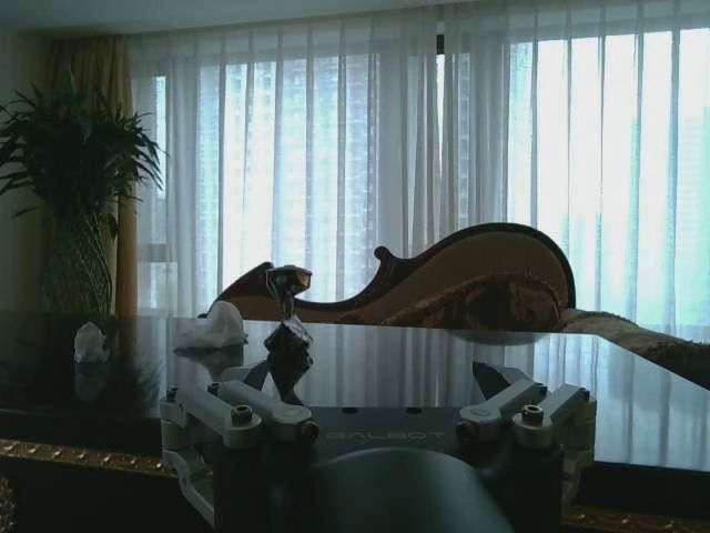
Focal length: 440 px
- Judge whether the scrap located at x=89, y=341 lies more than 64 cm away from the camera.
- No.
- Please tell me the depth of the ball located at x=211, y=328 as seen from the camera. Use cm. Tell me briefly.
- The z-distance from the camera to the ball located at x=211, y=328 is 51.8 cm.
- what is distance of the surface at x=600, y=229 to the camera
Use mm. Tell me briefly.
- The surface at x=600, y=229 sits 2308 mm from the camera.
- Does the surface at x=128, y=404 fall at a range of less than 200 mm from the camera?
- No.
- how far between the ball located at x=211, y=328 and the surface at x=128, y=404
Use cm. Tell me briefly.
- Between the ball located at x=211, y=328 and the surface at x=128, y=404, the distance is 19.1 cm.
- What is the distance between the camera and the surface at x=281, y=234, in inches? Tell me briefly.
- The estimated depth of the surface at x=281, y=234 from the camera is 103.1 in.
